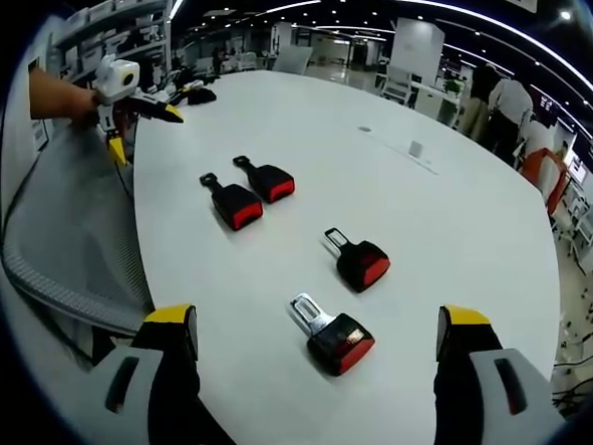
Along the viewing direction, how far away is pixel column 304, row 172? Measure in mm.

413

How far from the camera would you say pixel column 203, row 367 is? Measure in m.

0.159

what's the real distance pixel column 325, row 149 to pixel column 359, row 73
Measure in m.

5.144

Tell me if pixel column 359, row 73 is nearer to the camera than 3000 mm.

No.

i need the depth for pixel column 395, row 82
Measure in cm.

253.5

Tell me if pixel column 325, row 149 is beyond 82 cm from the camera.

No.

